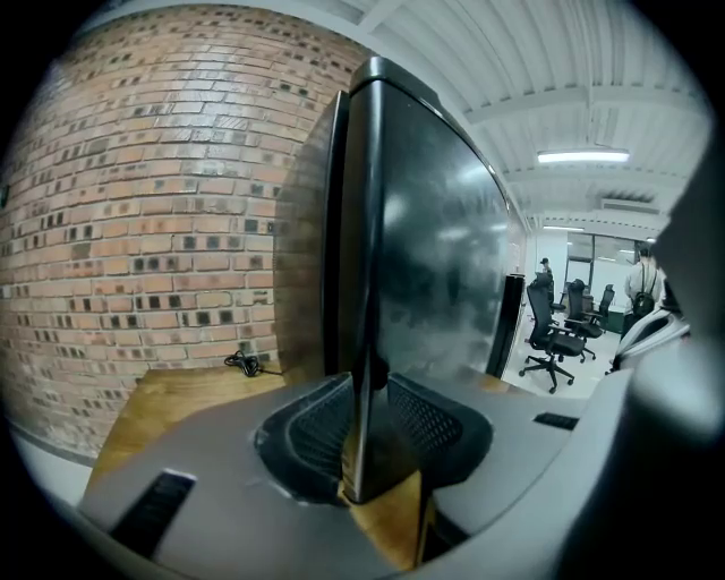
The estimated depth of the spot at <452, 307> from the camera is 0.137 m.
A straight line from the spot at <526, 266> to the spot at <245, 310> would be 4.828 m long.
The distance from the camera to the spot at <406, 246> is 0.106 m.
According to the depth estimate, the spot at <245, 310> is 0.517 m from the camera.
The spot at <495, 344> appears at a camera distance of 0.797 m.
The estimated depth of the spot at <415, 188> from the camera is 0.104 m.
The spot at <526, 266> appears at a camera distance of 3.076 m.
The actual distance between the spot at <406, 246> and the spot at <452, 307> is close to 0.072 m.
